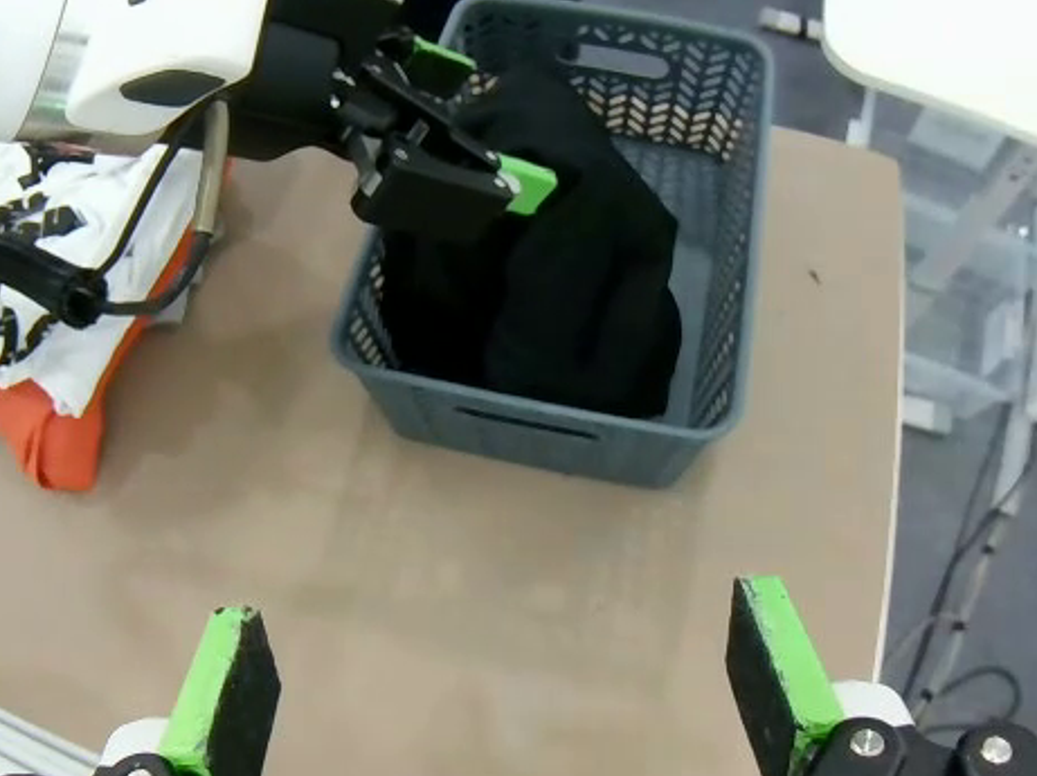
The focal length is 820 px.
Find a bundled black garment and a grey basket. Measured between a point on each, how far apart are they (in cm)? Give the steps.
Bundled black garment: at (554, 309), depth ≈ 42.4 cm
Grey basket: at (680, 91), depth ≈ 57.2 cm
Difference in the image plane ≈ 20.7 cm
Depth difference = 57.2 − 42.4 = 14.8 cm
Distance = √(difference in the image plane² + depth difference²) = √(20.7² + 14.8²) = 25.4 cm
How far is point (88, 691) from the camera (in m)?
0.47
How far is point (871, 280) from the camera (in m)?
0.59
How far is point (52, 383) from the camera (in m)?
0.49
